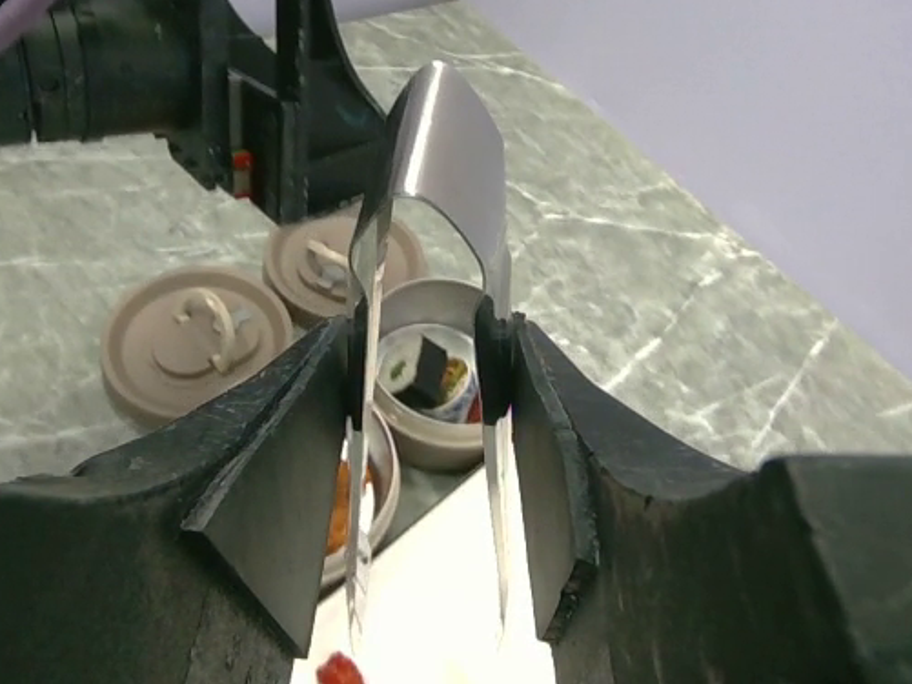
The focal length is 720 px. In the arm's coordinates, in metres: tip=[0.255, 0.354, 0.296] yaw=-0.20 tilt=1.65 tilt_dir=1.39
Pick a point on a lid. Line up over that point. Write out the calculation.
Lid: at (193, 331)
Where the gripper would land: (327, 682)
Offset right in the picture ≈ -0.109 m
Offset up in the picture ≈ 0.181 m
Picture right, in the arm's axes = (cos(yaw), sin(yaw)) = (cos(-0.20), sin(-0.20)) = (0.980, -0.199)
Picture up, in the arm's axes = (-sin(yaw), cos(yaw)) = (0.199, 0.980)
Move = offset right × picture right + offset up × picture up = -0.109 × (0.980, -0.199) + 0.181 × (0.199, 0.980) = (-0.071, 0.199) m
Target = tip + move = (0.255, 0.354) + (-0.071, 0.199) = (0.184, 0.553) m
Length of the move = √((-0.071)² + 0.199²) = 0.211 m
Already lined up (within 0.02 m)? 0.211 ≥ 0.02, so no
